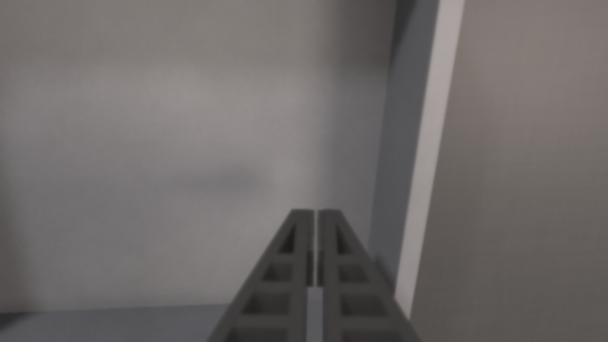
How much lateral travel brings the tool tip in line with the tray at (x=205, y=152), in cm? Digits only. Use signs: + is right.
-3.3
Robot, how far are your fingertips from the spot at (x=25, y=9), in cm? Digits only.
9.1
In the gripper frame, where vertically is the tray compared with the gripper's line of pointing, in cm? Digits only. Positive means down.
-0.9
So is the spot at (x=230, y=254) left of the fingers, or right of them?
left
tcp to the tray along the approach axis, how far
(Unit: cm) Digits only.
2.3
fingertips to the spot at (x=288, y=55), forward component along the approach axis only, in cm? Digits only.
3.1
